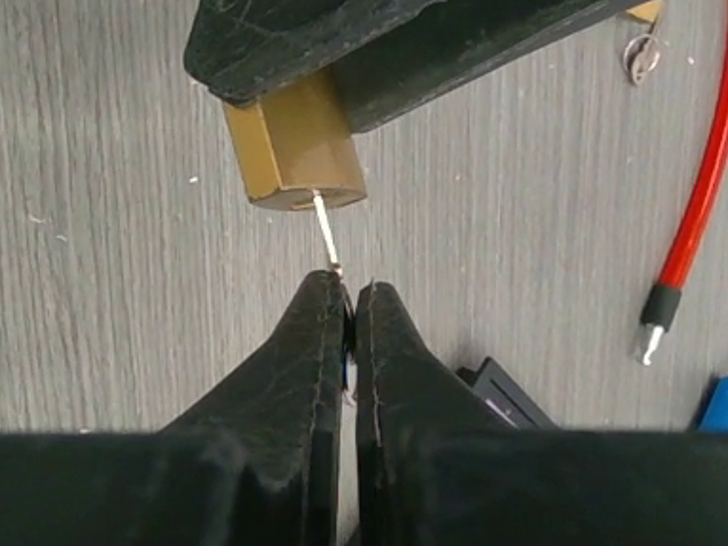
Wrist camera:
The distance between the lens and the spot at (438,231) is 37 cm.
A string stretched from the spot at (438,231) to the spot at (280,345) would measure 27 cm.
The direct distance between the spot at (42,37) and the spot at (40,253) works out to 7 cm.
